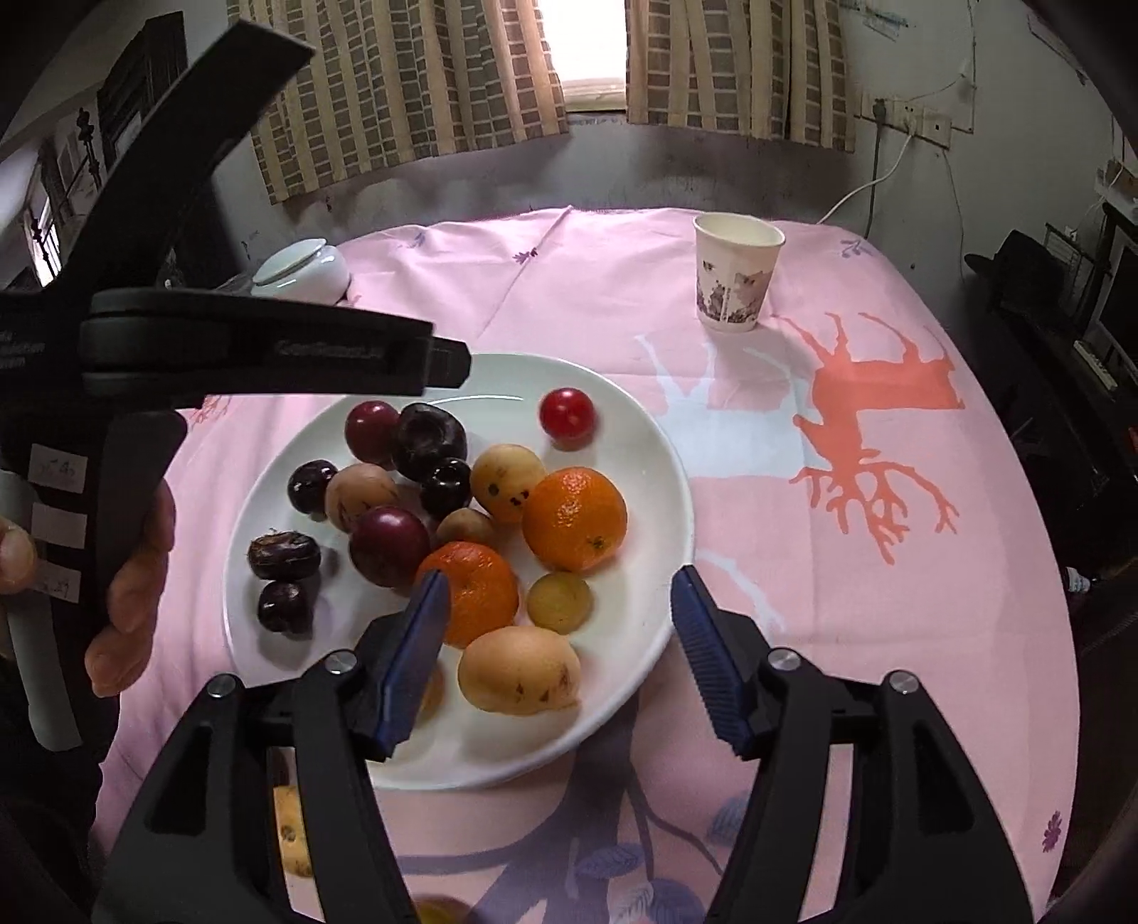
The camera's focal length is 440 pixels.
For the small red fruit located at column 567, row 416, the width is 3.1cm.
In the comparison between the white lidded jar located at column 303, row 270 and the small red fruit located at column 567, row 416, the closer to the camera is the small red fruit.
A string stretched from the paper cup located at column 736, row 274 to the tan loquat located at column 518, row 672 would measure 28.9cm.
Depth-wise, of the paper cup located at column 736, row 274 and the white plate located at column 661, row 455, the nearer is the white plate.
